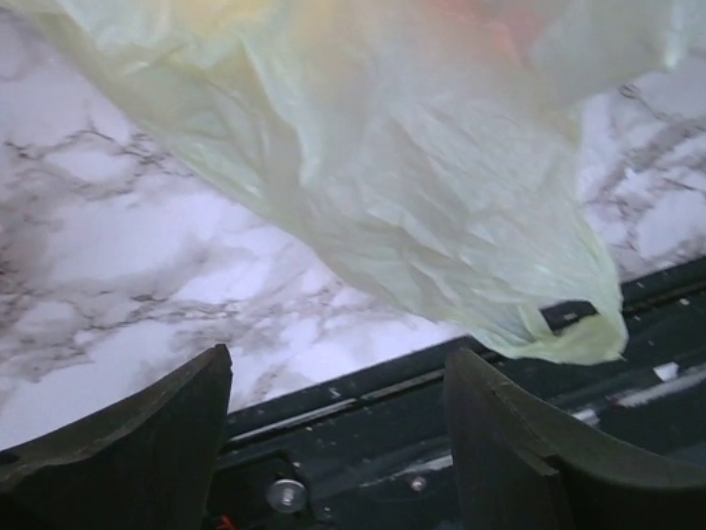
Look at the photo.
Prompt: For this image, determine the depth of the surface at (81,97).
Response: 330 millimetres

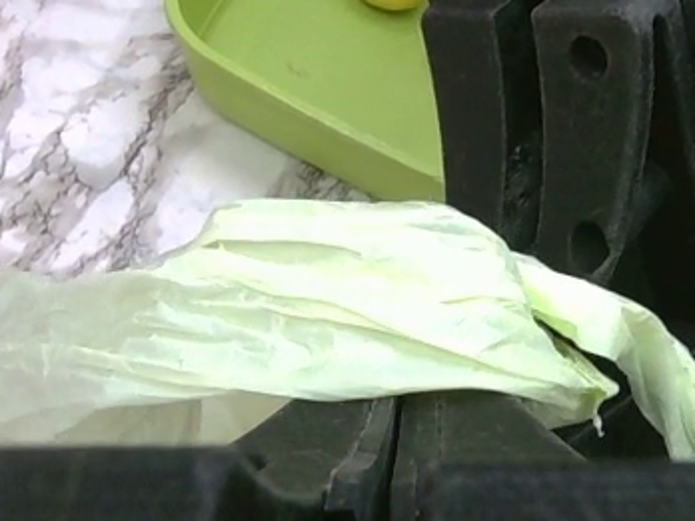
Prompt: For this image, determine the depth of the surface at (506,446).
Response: 80 millimetres

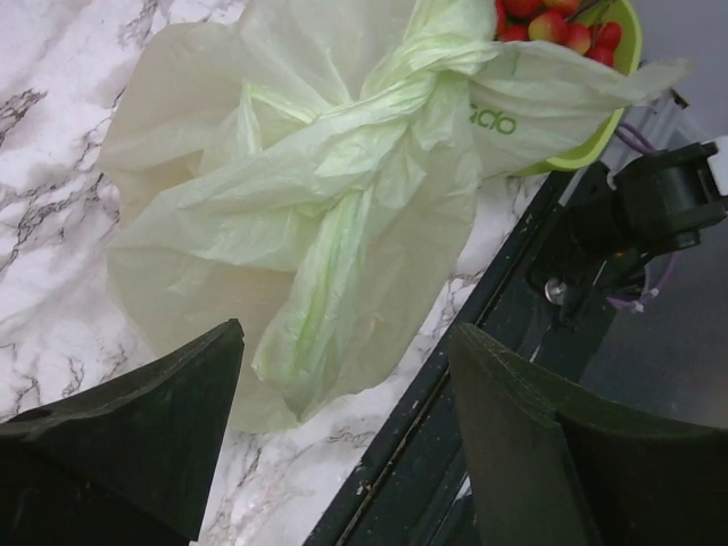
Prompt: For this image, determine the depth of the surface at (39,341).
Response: 305 millimetres

